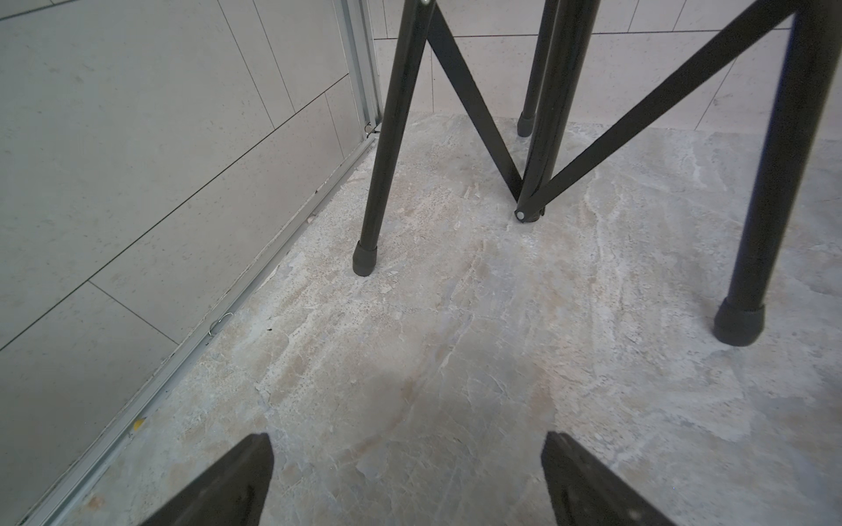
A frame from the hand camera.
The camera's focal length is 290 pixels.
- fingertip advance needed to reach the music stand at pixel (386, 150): 12.0 cm
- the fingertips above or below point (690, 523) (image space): above
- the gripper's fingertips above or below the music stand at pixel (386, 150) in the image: below
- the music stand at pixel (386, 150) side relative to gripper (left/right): left
